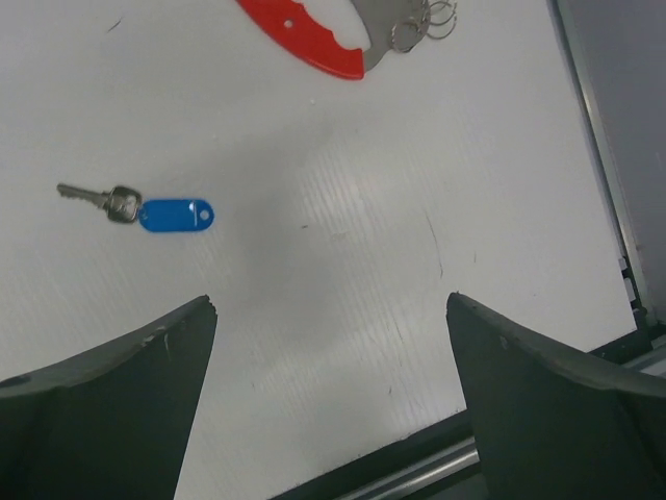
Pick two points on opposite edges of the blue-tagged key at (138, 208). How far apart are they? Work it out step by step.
True size ~ 9.6 cm
Edges: (64, 196), (213, 221)
Size in pixels = sqrt((213 - 64)**2 + (221 - 196)**2) = 151 px
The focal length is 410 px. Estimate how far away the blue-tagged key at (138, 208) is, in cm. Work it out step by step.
Depth = focal length * true size / size in pixels = 410 * 9.6 / 151 = 26.1 cm
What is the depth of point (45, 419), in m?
0.062
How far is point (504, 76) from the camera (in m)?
0.287
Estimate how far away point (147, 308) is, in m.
0.276
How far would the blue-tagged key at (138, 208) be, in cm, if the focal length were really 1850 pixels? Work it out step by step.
Depth = focal length * true size / size in pixels = 1850 * 9.6 / 151 = 117.6 cm
